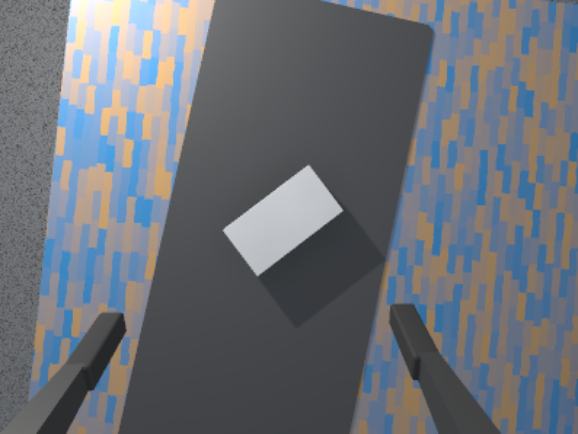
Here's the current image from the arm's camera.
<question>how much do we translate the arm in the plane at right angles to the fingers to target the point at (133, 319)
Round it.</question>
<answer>16 cm left; 19 cm down</answer>
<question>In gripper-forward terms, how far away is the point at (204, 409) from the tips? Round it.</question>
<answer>Roughly 21 cm</answer>
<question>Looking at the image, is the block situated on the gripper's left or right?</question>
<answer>Right</answer>
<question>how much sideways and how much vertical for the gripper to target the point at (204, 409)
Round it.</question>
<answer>8 cm left; 29 cm down</answer>
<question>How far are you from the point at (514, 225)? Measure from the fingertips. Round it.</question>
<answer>Roughly 40 cm</answer>
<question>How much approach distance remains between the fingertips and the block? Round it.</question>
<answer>Roughly 25 cm</answer>
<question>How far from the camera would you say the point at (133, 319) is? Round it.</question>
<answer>Roughly 41 cm</answer>
